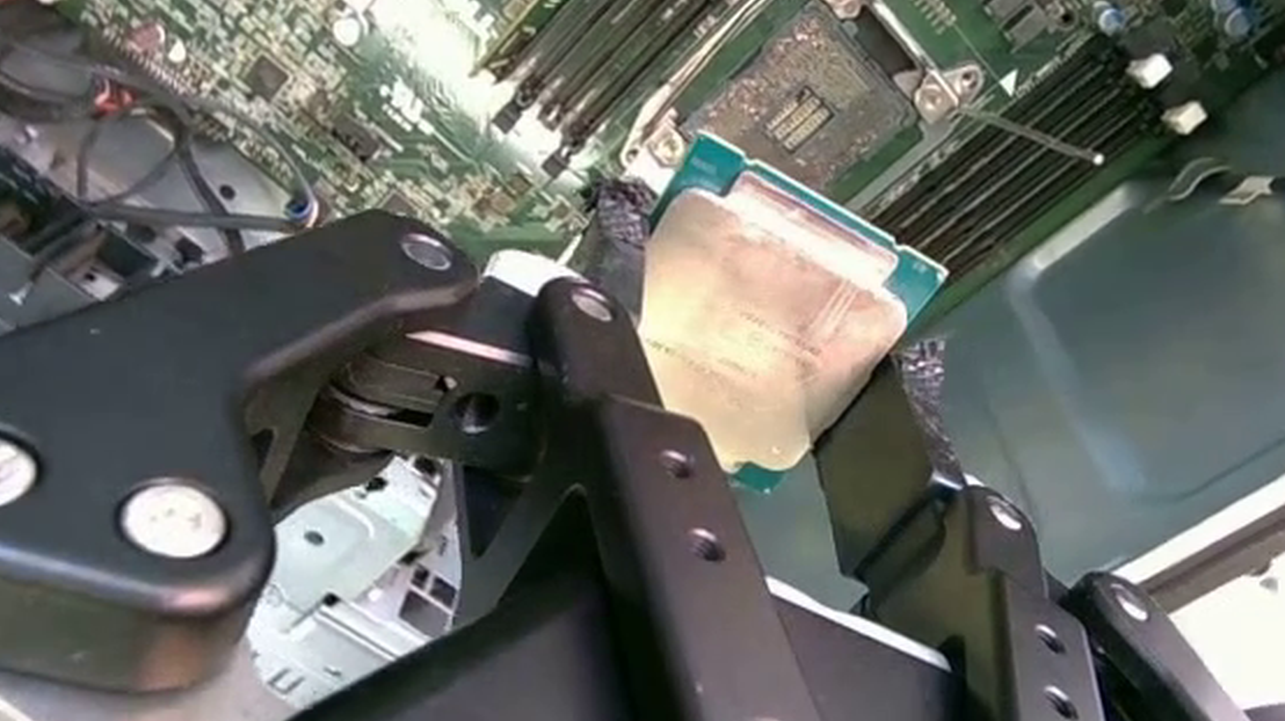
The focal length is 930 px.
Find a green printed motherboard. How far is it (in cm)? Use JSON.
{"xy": [954, 33], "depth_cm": 28.0}
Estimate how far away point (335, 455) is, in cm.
9.9
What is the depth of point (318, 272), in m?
0.090
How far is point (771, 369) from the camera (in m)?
0.148
